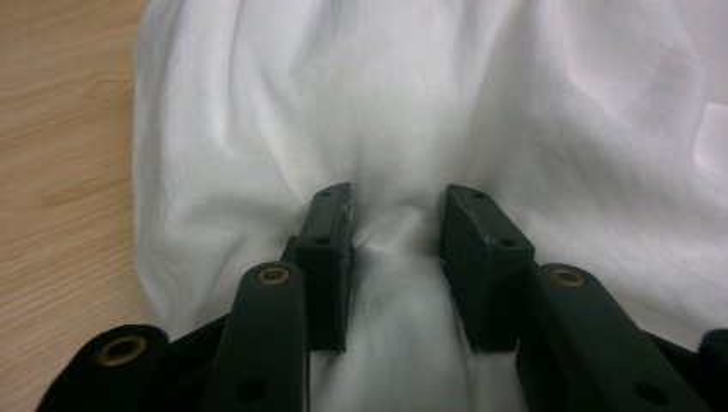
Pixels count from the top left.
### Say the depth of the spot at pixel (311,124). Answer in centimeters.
11.3 centimeters

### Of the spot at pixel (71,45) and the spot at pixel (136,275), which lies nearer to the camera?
The spot at pixel (136,275)

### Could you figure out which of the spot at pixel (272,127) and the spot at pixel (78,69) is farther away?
The spot at pixel (78,69)

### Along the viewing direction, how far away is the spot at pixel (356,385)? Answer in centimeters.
8.2 centimeters

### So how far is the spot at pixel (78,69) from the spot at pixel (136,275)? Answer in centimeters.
12.9 centimeters

